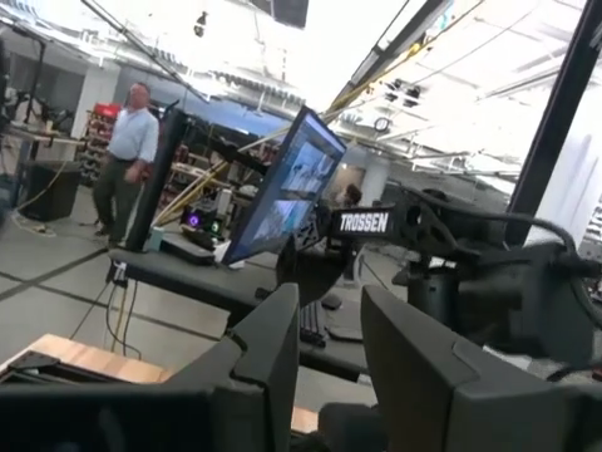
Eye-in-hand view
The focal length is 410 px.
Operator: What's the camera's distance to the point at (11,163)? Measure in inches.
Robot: 161.1 inches
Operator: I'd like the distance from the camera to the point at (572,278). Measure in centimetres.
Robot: 27.0 centimetres
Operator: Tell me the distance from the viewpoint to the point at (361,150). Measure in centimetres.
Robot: 516.5 centimetres
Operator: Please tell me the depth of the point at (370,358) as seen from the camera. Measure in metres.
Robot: 0.096 metres
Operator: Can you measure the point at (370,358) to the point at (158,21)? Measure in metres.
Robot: 5.855 metres
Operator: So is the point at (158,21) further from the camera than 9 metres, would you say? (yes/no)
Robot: No
